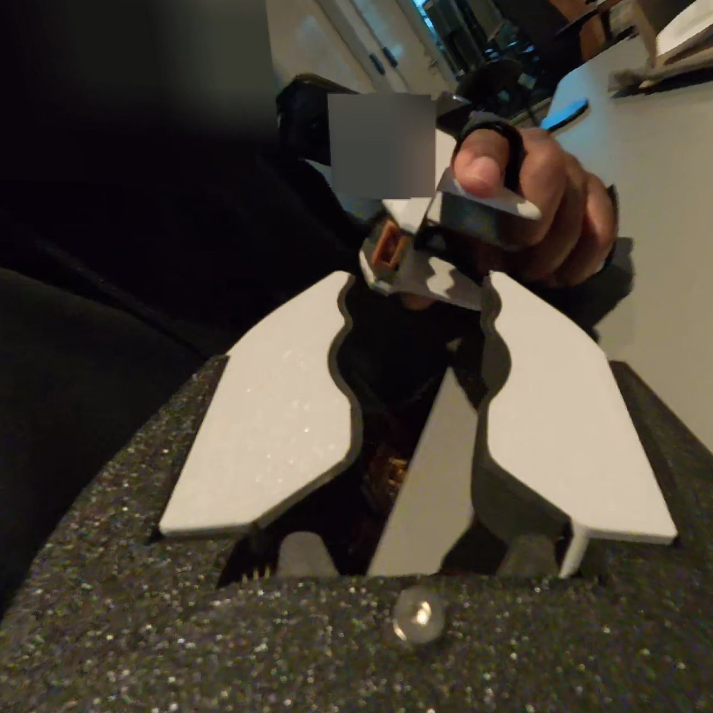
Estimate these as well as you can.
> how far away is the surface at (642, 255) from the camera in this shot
around 234 mm
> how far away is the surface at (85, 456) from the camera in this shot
around 262 mm
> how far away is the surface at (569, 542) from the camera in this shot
around 63 mm
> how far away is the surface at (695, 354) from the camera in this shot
around 170 mm
